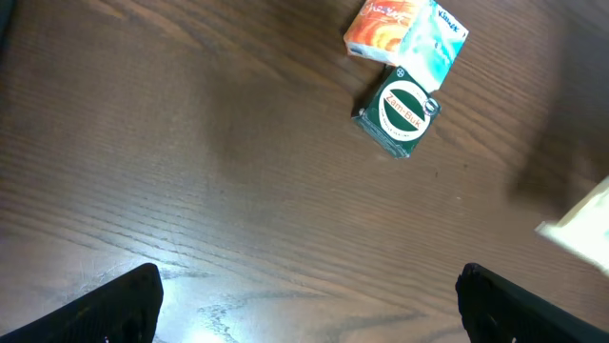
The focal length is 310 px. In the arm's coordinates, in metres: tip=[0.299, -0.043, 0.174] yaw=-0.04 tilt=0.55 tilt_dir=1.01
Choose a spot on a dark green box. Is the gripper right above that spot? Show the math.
Dark green box: at (398, 114)
Going straight down, the gripper lands at: (244, 213)
Offset right in the picture ≈ 0.135 m
Offset up in the picture ≈ 0.090 m
Picture right, in the arm's axes = (cos(yaw), sin(yaw)) = (cos(-0.04), sin(-0.04)) = (0.999, -0.040)
Picture up, in the arm's axes = (-sin(yaw), cos(yaw)) = (0.040, 0.999)
Move = offset right × picture right + offset up × picture up = 0.135 × (0.999, -0.040) + 0.090 × (0.040, 0.999) = (0.138, 0.085) m
Target = tip + move = (0.299, -0.043) + (0.138, 0.085) = (0.437, 0.042) m
Length of the move = √(0.138² + 0.085²) = 0.162 m
Lined up (within 0.02 m)? 0.162 ≥ 0.02, so no
